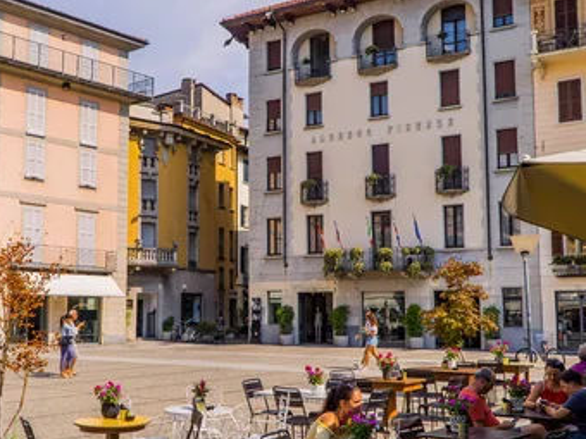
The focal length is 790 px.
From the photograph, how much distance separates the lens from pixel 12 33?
34.1 m

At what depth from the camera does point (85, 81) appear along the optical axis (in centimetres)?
3681

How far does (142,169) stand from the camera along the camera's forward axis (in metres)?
44.4

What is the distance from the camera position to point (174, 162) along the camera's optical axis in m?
46.1

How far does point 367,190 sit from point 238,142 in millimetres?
17001

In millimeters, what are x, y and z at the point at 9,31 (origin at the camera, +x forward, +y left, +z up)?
(34069, 12503, 8318)

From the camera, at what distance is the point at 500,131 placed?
36.1m

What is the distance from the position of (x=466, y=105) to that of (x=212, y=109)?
22.5m

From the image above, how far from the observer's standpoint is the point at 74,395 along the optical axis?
1636cm

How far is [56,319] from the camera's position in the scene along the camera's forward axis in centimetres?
3536

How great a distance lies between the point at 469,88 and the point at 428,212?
231 inches

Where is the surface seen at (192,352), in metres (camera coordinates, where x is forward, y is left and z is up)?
(32.78, 4.19, -5.52)

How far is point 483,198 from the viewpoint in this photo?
1421 inches

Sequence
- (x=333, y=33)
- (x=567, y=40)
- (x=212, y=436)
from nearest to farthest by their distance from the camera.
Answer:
(x=212, y=436)
(x=567, y=40)
(x=333, y=33)

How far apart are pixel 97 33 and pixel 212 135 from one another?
561 inches

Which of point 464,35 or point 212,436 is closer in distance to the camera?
point 212,436

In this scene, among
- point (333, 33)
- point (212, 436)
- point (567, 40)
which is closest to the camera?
point (212, 436)

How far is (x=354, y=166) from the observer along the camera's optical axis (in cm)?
3938

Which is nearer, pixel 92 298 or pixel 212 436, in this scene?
pixel 212 436

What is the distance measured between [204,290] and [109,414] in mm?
40803

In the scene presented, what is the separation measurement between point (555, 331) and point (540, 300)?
1.38m

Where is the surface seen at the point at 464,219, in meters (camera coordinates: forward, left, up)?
(36.54, -7.59, 0.00)
